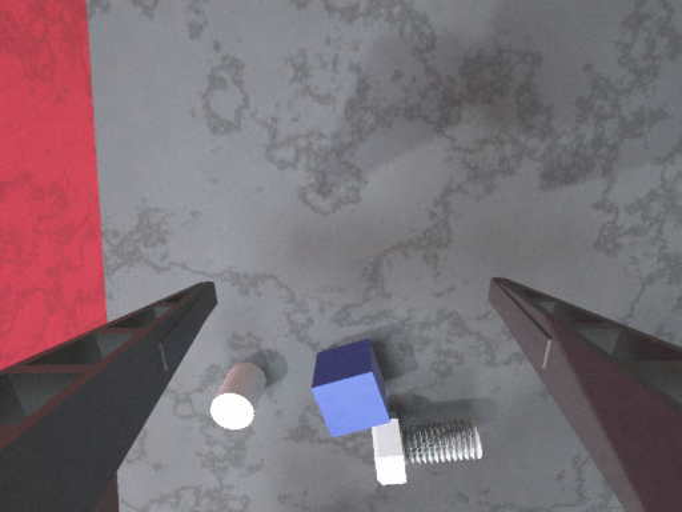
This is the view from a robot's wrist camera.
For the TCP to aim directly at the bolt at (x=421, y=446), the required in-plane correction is 4 centimeters to the right and 11 centimeters down.
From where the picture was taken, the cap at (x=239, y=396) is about 17 centimeters away.
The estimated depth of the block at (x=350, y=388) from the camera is 16 centimeters.
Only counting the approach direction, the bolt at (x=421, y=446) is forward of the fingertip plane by 3 centimeters.
